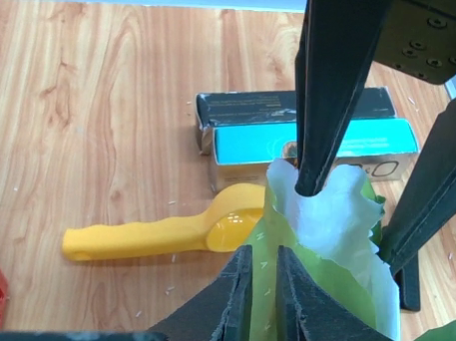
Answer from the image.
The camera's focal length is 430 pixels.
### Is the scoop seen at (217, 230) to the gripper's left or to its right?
left

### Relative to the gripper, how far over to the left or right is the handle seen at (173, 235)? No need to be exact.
left 7 cm

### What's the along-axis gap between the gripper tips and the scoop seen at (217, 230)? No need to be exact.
12 cm

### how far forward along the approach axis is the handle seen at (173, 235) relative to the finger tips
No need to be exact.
11 cm

